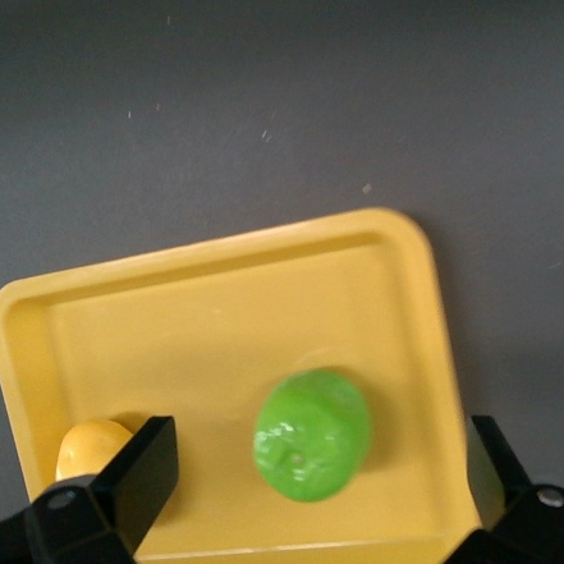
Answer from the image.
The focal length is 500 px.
(1) Depth reading at the potato in millimetres?
Solution: 318
(2) Determine the physical width of the apple. [millimetres]
Solution: 67
(3) Find the real distance, not the image one, between the tray near (215, 321) and the potato near (92, 448). [millimetres]
Solution: 111
